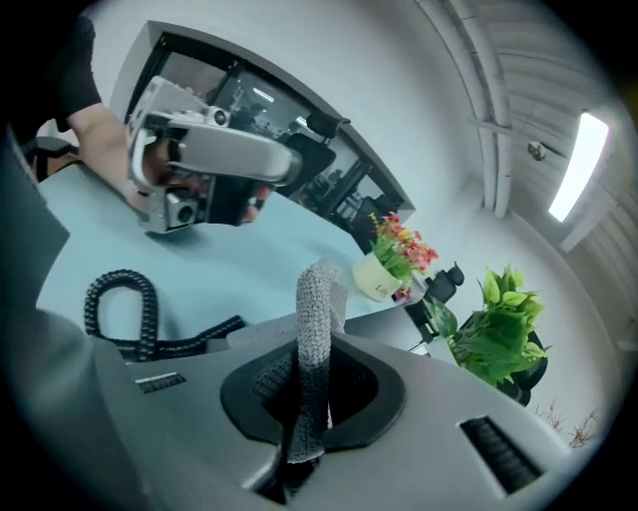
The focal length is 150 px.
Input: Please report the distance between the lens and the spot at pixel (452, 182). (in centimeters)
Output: Estimated at 213.1 cm.
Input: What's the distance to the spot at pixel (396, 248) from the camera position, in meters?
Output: About 0.366 m from the camera.
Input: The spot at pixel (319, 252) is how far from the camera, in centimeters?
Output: 40.5 cm, roughly.
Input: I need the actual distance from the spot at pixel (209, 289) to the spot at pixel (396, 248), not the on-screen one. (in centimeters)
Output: Best guess: 39.7 cm.
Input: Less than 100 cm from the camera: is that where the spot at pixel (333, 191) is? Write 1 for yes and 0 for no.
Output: 0
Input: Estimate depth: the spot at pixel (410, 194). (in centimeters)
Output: 214.0 cm or so.
